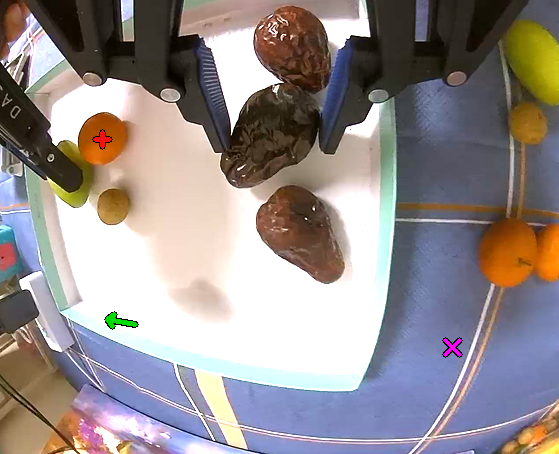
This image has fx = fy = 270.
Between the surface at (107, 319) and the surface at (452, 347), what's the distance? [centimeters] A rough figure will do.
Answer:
28
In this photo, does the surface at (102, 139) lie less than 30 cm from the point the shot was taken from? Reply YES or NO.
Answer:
YES
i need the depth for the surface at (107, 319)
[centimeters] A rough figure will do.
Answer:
20
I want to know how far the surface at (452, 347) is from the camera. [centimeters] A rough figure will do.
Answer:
15
